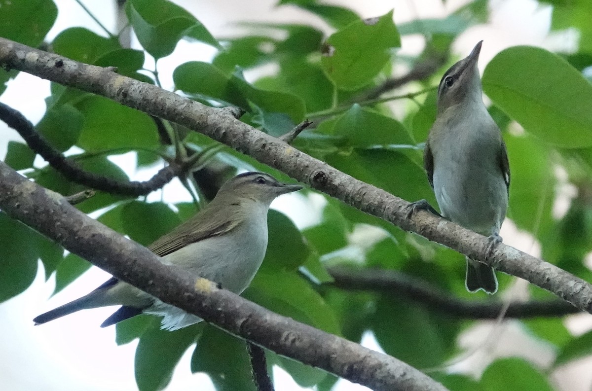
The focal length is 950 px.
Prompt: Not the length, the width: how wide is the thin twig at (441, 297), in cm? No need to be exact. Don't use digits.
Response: One centimetre.

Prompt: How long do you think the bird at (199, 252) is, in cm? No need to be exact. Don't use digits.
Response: Thirteen centimetres.

